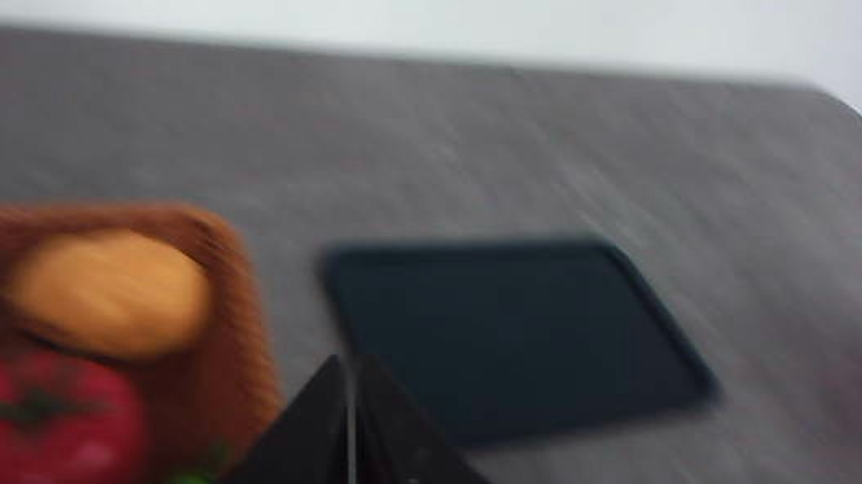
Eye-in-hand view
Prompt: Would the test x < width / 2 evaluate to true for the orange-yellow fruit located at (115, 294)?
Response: yes

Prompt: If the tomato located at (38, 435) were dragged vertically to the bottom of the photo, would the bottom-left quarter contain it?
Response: yes

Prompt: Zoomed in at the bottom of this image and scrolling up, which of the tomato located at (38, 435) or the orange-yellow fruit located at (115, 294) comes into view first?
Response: the tomato

